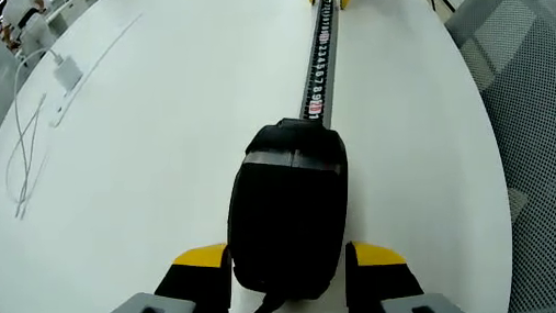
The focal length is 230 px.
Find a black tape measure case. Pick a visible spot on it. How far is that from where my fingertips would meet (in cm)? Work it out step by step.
Where the fingertips would meet: pixel (303, 246), depth ≈ 11.6 cm
Black tape measure case: pixel (286, 218), depth ≈ 6.9 cm
Ahead = object depth - fingertip depth = 6.9 - 11.6 = -4.7 cm
Right of the fingertips ≈ -0.7 cm
Down from the fingertips ≈ -3.3 cm
Total distance = √(ahead² + right² + down²) = √((-4.7)² + (-0.7)² + (-3.3)²) = 5.8 cm
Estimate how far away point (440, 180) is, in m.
0.159
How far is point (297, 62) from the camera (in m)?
0.236
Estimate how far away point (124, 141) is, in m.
0.194
